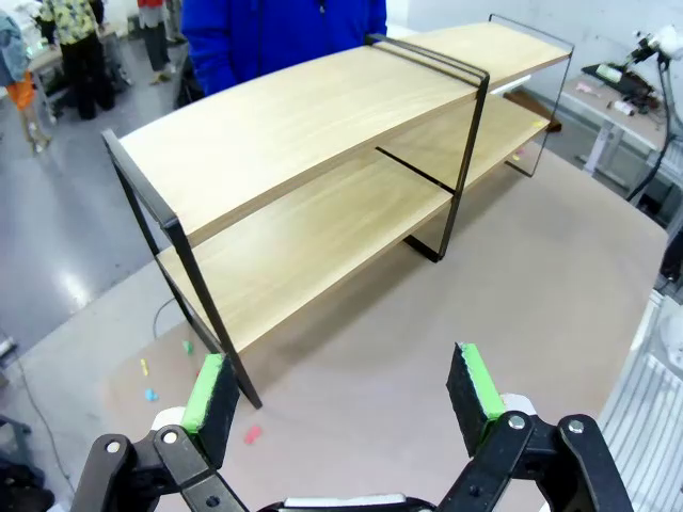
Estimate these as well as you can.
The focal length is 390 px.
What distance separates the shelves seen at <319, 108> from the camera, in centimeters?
The depth is 38.6 centimeters.
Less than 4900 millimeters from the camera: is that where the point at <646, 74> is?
Yes
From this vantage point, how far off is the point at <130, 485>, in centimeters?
Around 7.8 centimeters.
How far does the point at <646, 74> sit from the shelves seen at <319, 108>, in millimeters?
3039 millimeters or so.
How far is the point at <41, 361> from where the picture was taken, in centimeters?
121.7 centimeters or so.
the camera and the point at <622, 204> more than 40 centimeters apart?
Yes
